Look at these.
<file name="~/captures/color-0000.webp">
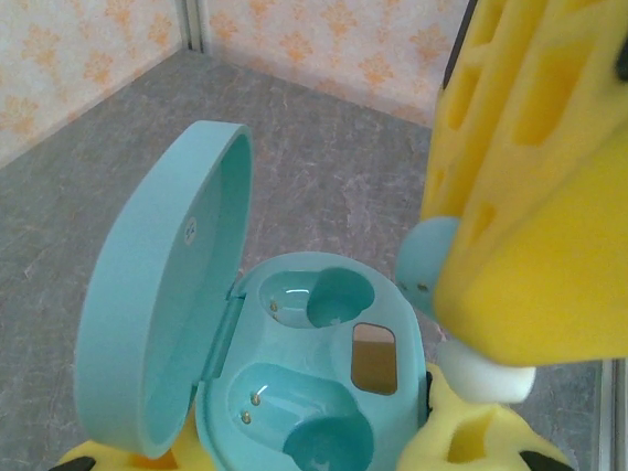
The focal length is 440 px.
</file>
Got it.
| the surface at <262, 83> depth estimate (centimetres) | 70.1 |
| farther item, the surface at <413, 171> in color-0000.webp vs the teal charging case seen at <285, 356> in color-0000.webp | surface at <413, 171> in color-0000.webp |
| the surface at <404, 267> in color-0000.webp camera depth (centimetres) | 6.3 |
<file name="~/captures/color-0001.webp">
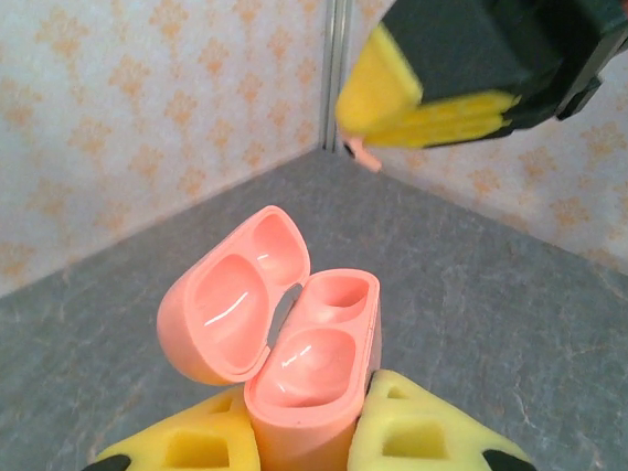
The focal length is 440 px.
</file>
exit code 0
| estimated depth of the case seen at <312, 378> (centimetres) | 8.0 |
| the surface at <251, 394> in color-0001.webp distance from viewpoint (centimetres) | 7.4 |
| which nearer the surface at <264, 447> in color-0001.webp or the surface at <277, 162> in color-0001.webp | surface at <264, 447> in color-0001.webp |
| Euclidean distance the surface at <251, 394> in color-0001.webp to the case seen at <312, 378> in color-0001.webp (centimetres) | 1.2 |
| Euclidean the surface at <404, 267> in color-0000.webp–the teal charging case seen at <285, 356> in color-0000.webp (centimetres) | 3.0 |
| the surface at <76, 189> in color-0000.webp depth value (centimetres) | 51.6 |
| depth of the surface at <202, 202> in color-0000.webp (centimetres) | 8.5 |
